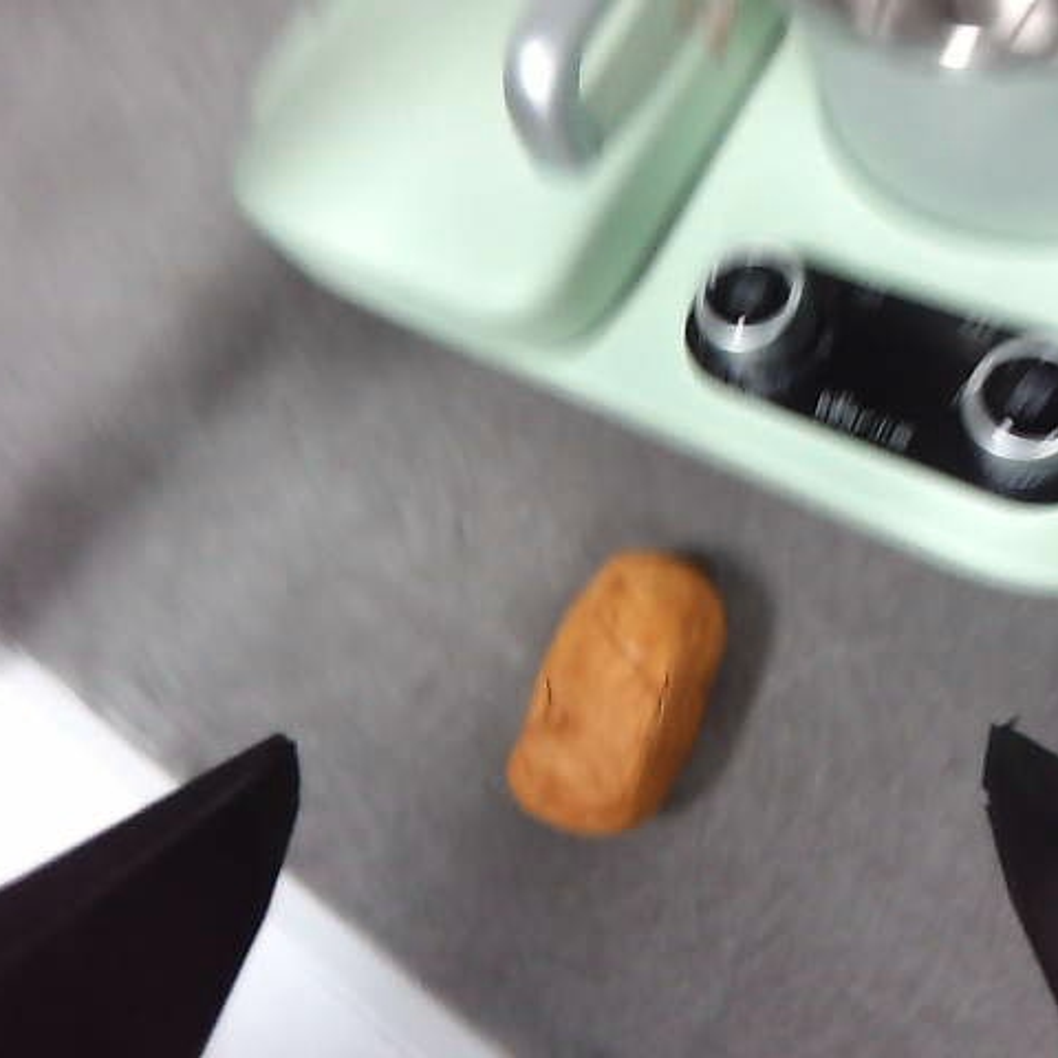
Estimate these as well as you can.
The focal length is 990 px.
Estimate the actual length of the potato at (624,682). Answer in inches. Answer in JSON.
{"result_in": 3.6}
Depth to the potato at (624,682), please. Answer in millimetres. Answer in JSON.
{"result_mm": 300}
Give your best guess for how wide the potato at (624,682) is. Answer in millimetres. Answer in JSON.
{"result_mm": 52}
